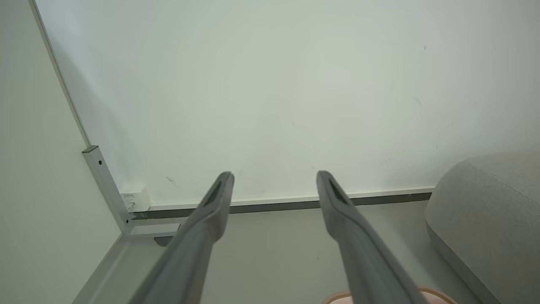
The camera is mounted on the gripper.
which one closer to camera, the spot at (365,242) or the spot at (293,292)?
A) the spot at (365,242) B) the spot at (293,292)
A)

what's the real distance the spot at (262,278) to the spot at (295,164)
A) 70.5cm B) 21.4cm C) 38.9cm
C)

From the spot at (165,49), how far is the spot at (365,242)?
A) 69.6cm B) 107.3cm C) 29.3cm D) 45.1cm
A)

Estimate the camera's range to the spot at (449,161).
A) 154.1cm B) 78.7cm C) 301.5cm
B)

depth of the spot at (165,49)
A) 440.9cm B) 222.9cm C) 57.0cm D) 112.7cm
C)

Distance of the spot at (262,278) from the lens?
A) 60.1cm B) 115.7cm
A)

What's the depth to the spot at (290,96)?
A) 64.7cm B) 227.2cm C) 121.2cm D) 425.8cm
A)

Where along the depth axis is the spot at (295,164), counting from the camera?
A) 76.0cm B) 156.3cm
A)

